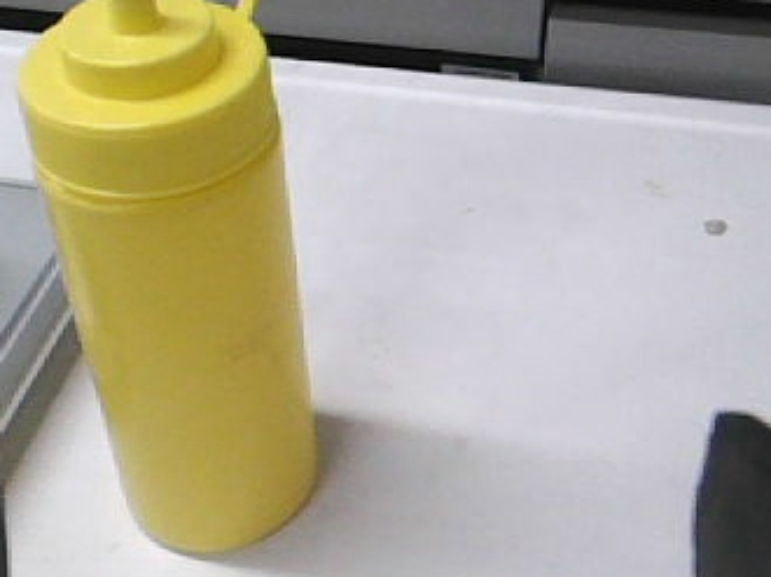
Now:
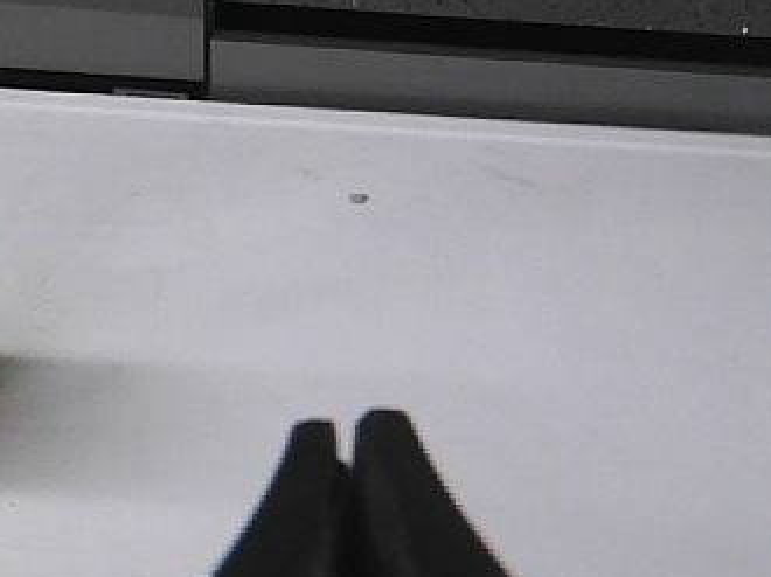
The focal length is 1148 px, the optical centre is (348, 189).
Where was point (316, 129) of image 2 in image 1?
[664, 126]
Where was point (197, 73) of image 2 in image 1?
[531, 51]
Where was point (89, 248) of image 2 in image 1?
[427, 282]
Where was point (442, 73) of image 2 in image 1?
out of view
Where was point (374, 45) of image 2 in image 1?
[737, 26]
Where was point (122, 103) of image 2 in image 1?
[453, 86]
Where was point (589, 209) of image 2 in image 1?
out of view
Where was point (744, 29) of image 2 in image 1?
out of view
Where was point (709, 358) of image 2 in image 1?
out of view
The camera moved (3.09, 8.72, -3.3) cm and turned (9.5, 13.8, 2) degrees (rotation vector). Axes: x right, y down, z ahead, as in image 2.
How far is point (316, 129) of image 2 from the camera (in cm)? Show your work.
Same point in image 1: (664, 126)
Lens distortion: small
With the camera's turn undone = (664, 126) rotated by (-9.5, -13.8, -2) degrees = (381, 311)
Disparity in y = 311 - 129 = 182 px
Pixels from centre = 311 - 189 = 122 px
Depth = (focal length * move down - pixels from centre * move ahead) / disparity = (1148 * 8.72 - 122 * (-3.3)) / 182 = (10010.56 - (-402.6)) / 182 = 10413.16 / 182 = 57.2 cm
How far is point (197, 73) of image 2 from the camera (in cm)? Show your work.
Same point in image 1: (531, 51)
Lens distortion: small
With the camera's turn undone = (531, 51) rotated by (-9.5, -13.8, -2) degrees = (250, 242)
Disparity in y = 242 - 73 = 169 px
Pixels from centre = 242 - 189 = 53 px
Depth = (focal length * move down - pixels from centre * move ahead) / disparity = (1148 * 8.72 - 53 * (-3.3)) / 169 = (10010.56 - (-174.9)) / 169 = 10185.46 / 169 = 60.3 cm
